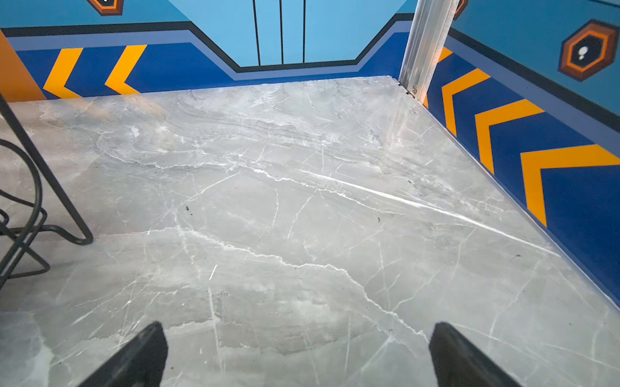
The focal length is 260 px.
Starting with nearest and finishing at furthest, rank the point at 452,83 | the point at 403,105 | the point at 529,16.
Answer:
the point at 529,16 → the point at 403,105 → the point at 452,83

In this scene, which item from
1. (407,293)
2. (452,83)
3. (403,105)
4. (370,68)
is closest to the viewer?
(407,293)

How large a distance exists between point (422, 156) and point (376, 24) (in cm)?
24.3

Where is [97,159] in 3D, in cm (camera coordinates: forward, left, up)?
(27.5, 23.1, 3.5)

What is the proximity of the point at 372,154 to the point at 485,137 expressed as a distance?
7.08 inches

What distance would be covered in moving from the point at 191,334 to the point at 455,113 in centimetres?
43.1

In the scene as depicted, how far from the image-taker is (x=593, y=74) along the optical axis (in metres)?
0.24

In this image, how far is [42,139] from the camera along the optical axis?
294mm

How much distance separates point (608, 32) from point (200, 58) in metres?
0.46

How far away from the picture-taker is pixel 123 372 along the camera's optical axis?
7.1 centimetres

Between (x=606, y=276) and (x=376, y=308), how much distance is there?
0.777 feet

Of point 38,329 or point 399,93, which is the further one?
point 399,93

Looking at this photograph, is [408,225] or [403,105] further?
[403,105]

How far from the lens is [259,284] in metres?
0.19

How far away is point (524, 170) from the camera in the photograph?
313mm

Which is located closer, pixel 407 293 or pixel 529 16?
pixel 407 293

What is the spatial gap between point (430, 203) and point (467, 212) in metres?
0.03

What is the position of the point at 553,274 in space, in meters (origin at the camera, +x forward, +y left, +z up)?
(0.208, -0.187, -0.059)

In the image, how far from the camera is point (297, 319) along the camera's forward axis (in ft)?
0.58

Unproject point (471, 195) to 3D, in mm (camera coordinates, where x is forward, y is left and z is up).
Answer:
(262, -159, -1)

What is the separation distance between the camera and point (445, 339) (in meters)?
0.09

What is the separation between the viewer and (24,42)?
0.33m

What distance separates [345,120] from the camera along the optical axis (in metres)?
0.34
